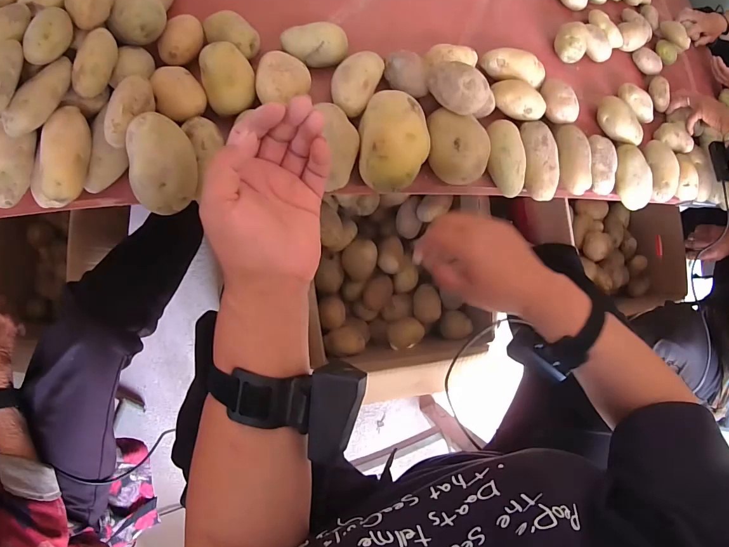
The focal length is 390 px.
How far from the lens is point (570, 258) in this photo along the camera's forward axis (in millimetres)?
593

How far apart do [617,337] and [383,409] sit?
600 mm

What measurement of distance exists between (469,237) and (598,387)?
0.195 metres

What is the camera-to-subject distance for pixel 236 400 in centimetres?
23.3

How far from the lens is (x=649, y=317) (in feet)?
1.946

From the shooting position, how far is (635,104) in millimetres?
438

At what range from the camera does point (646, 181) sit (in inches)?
16.67

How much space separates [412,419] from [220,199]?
2.385ft

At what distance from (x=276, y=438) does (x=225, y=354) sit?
2.60 inches

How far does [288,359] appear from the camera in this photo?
0.252 metres

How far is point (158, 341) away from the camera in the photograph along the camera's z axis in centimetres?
73.2

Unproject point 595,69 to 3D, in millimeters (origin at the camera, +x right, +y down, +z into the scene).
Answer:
(350, -310, 461)

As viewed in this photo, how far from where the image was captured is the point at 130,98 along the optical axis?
268 mm

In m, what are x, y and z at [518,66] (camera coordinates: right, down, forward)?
(0.182, -0.247, 0.393)

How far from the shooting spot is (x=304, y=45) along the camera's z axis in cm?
35.5

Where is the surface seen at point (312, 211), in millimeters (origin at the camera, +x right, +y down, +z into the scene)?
(-39, -46, 284)

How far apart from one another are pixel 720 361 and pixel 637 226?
0.437m

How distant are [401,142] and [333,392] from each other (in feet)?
0.751
